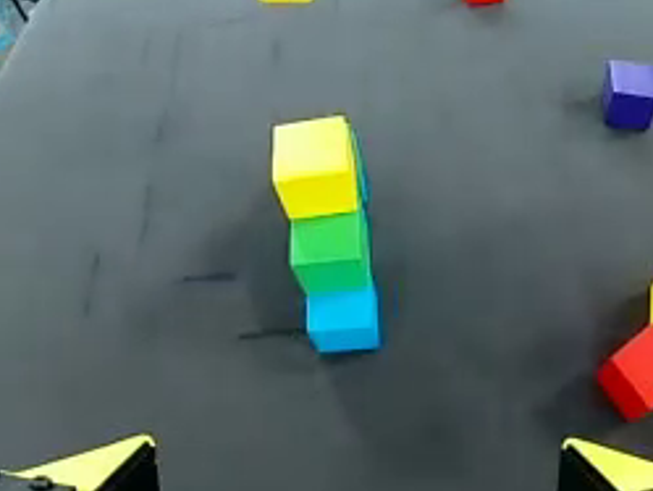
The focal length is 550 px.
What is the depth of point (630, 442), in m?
0.226
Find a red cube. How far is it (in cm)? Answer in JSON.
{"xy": [649, 366], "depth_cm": 21.4}
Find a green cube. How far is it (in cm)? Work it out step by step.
Location: (326, 245)
Opposite edges: (324, 215), (335, 293)
Span in pixels = sqrt((335 - 324)^2 + (293 - 215)^2) = 79 px
Physical span ≈ 3.5 cm
Depth = focal length * physical span / span in pixels = 550 * 3.5 / 79 = 24.4 cm
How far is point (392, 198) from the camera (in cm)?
31.2
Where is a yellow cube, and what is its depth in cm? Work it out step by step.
Location: (316, 179)
Opposite edges: (308, 122), (320, 213)
Span in pixels = sqrt((320 - 308)^2 + (213 - 122)^2) = 92 px
Physical span ≈ 3.9 cm
Depth = focal length * physical span / span in pixels = 550 * 3.9 / 92 = 23.3 cm
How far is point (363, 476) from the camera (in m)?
0.240
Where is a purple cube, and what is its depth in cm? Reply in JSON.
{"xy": [630, 82], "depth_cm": 29.3}
